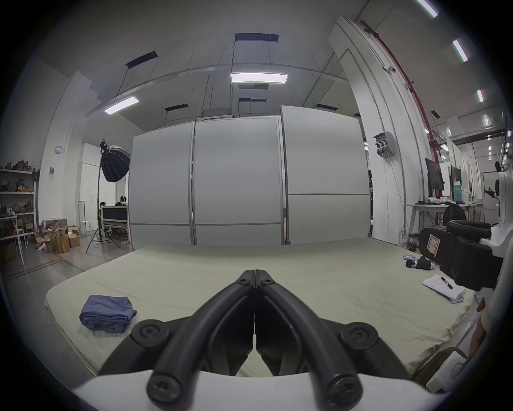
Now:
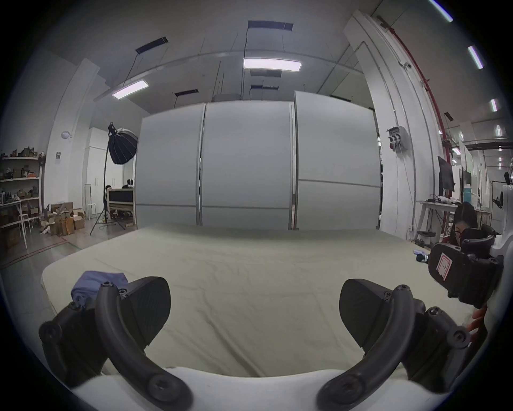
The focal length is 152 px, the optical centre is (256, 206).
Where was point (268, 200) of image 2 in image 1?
[260, 215]
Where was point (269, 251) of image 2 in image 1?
[262, 268]
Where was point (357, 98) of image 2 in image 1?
[343, 105]
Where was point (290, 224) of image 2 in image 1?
[282, 238]
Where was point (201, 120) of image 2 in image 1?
[191, 136]
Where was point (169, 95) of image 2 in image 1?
[160, 110]
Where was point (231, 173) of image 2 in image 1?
[223, 191]
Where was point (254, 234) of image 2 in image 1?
[248, 251]
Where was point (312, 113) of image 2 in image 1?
[299, 126]
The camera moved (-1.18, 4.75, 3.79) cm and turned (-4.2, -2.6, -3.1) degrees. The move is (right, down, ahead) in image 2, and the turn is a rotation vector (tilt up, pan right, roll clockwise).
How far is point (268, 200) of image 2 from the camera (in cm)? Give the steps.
Match in image 1: (260, 215)
Lens distortion: small
Corrected for the turn = (260, 215) rotated by (4.2, 2.6, 3.1) degrees = (267, 204)
Parallax in y = 204 − 200 = 4 px, too small to triangulate
Estimated depth ≈ 158.1 cm
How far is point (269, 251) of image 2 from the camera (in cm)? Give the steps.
Match in image 1: (262, 268)
Lens distortion: small
Corrected for the turn = (262, 268) rotated by (4.2, 2.6, 3.1) degrees = (266, 256)
Parallax in y = 256 − 251 = 5 px, too small to triangulate
Estimated depth ≈ 74.1 cm
